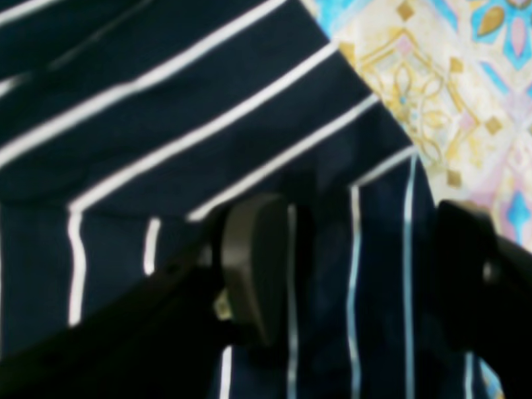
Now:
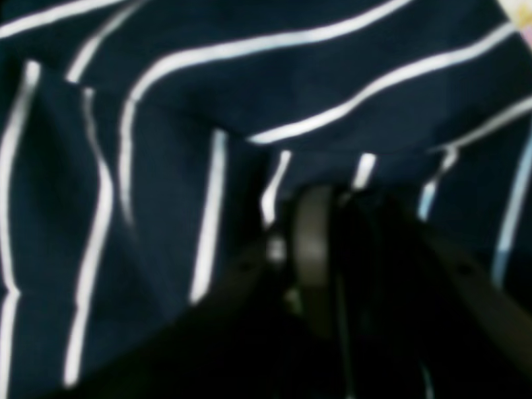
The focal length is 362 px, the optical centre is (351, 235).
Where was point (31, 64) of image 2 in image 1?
out of view
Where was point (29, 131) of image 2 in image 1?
out of view
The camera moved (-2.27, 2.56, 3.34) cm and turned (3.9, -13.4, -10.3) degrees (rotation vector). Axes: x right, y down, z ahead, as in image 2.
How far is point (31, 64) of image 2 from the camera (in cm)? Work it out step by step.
Match in image 1: out of view, so can't triangulate
Estimated depth ≈ 10.8 cm
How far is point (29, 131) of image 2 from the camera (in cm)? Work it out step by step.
Match in image 1: out of view, so can't triangulate
Estimated depth ≈ 10.7 cm
